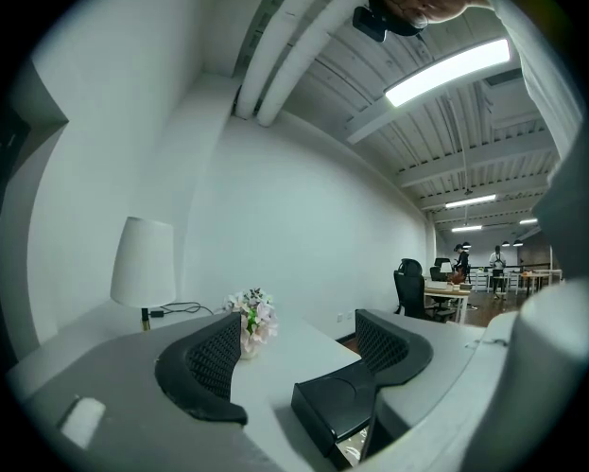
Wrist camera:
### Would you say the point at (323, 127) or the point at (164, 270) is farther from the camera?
My answer is the point at (323, 127).

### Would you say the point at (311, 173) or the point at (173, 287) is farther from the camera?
My answer is the point at (311, 173).

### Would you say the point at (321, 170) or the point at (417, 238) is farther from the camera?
My answer is the point at (417, 238).

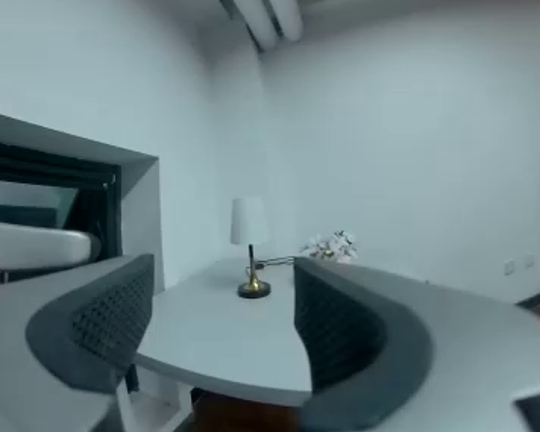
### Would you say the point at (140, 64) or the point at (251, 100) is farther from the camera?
My answer is the point at (251, 100).

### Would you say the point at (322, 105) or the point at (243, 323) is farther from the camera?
My answer is the point at (322, 105).

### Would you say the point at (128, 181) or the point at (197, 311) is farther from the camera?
My answer is the point at (128, 181).

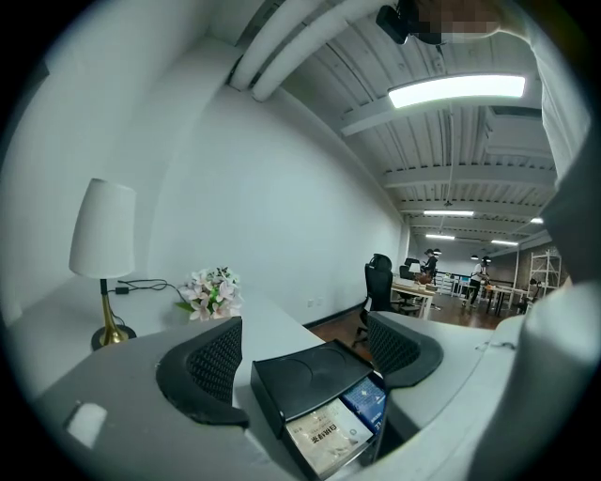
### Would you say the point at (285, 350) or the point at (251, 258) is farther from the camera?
My answer is the point at (251, 258).

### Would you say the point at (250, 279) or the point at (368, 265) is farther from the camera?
My answer is the point at (368, 265).

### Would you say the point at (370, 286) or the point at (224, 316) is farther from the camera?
My answer is the point at (370, 286).

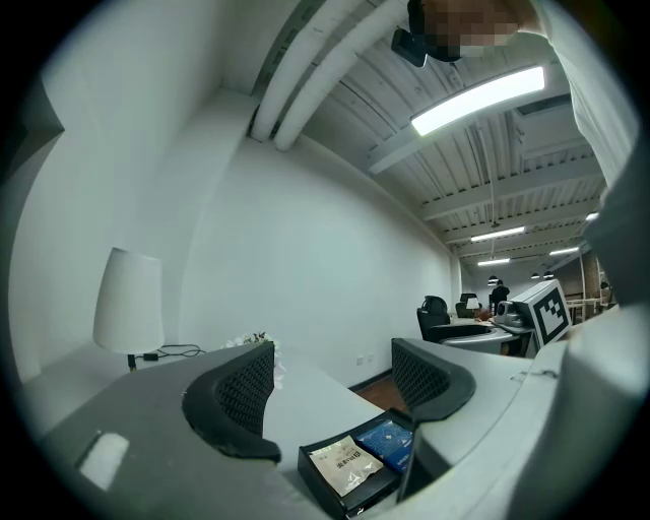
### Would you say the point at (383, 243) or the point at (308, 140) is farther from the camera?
My answer is the point at (383, 243).

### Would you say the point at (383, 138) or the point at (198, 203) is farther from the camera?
My answer is the point at (383, 138).

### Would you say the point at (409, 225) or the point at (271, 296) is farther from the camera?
My answer is the point at (409, 225).

